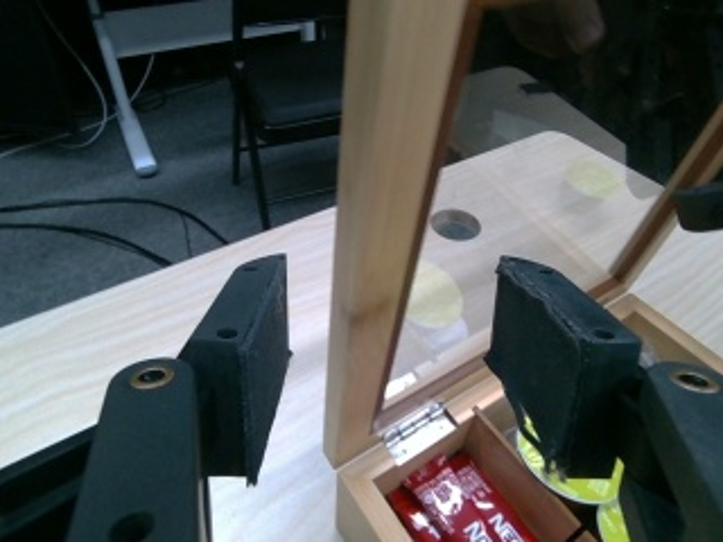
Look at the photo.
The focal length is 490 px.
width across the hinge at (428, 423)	1.8 centimeters
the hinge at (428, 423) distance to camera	25.3 centimeters
